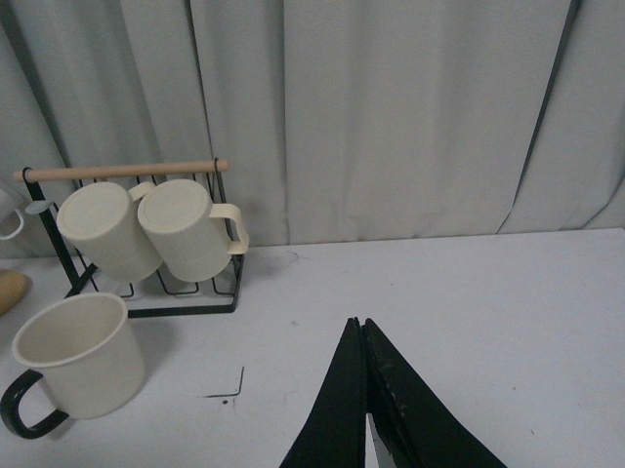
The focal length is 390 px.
The camera is separated from the spot at (227, 436) by 35.4 cm.
A straight line from the spot at (380, 431) to the spot at (198, 33) would be 44.9 cm long.
From where the picture was taken, the spot at (259, 204) is about 56.6 cm away.
